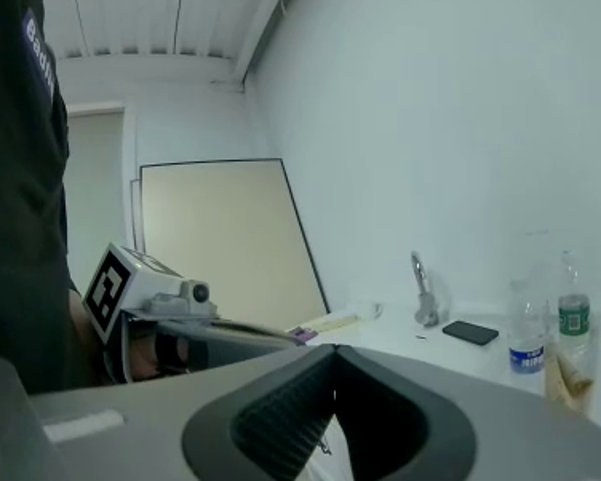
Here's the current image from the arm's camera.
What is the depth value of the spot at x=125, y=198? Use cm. 156.1 cm.
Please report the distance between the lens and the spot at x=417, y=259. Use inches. 25.3 in.
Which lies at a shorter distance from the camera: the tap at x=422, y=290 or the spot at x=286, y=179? The tap at x=422, y=290.
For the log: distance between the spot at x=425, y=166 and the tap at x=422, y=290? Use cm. 41.0 cm.
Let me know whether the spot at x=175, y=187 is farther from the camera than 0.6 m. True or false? True.
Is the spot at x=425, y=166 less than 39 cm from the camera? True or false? False.
